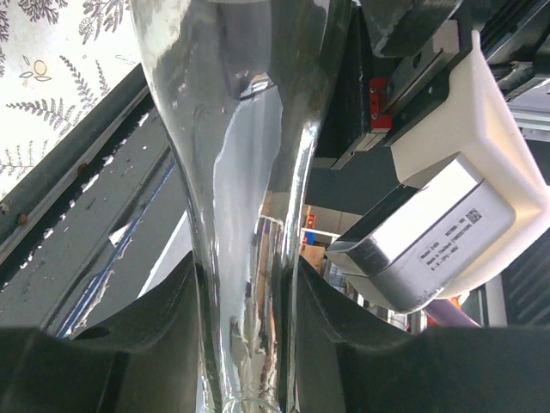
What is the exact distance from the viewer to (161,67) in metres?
0.099

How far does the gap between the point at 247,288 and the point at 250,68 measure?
0.214 feet

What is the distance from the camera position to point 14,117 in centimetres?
17.1

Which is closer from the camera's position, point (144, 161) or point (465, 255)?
point (465, 255)

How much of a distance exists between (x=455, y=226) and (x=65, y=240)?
21.3 centimetres

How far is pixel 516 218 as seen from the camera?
0.111 meters

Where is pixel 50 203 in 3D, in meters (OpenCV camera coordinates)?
(-0.130, -0.002, 0.205)

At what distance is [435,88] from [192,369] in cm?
11.2

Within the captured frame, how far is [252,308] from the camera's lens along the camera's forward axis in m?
0.117

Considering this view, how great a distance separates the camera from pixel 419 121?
127 millimetres

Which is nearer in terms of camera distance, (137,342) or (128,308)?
(137,342)

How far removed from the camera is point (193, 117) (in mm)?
102

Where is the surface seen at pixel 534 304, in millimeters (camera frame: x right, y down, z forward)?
(2524, 951, 3683)

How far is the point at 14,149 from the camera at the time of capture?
174 millimetres

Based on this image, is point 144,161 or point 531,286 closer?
point 144,161

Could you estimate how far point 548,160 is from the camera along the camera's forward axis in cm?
94.4

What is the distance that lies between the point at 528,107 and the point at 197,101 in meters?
0.864
